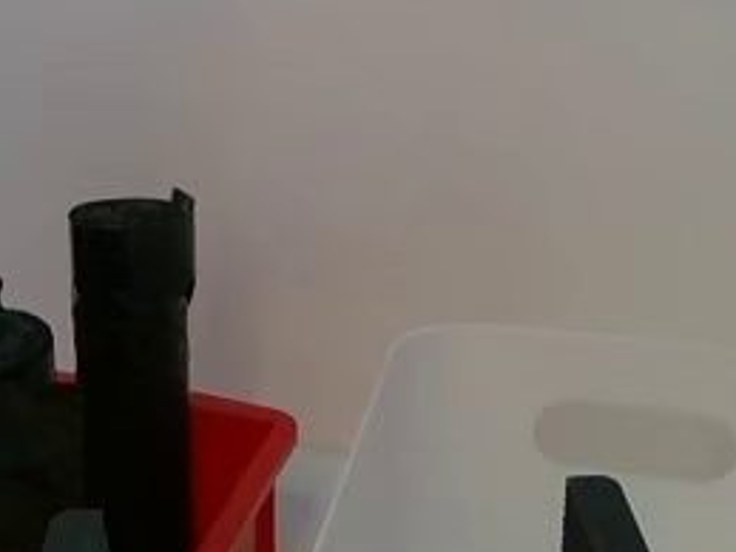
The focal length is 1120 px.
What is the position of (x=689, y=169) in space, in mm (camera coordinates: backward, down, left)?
(-486, -46, -137)

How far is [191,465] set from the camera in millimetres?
477

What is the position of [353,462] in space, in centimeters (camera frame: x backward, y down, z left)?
(-38.5, 6.2, 0.5)

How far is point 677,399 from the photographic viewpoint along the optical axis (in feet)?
1.497

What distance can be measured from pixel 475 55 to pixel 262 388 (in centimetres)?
20.8

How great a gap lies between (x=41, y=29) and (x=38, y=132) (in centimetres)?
5.3

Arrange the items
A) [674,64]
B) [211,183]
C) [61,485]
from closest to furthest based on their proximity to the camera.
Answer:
[61,485]
[674,64]
[211,183]

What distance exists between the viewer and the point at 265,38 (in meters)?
0.507

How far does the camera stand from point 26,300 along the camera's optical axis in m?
0.593

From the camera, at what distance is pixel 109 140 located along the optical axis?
1.792ft

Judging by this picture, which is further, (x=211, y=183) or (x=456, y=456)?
(x=211, y=183)

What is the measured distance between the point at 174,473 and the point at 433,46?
8.38 inches

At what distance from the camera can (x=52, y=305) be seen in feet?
1.939

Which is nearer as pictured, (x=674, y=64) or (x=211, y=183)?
(x=674, y=64)

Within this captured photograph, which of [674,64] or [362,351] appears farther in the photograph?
[362,351]

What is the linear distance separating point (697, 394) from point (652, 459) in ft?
0.111

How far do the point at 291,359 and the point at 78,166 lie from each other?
0.145m

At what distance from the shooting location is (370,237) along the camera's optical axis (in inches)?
21.04

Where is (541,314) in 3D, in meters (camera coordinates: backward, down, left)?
(-0.529, 0.017, -0.080)

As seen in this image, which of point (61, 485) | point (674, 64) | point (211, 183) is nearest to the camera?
point (61, 485)

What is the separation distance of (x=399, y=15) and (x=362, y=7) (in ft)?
0.056

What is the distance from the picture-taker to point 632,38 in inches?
18.47

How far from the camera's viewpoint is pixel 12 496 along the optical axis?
1.063 feet
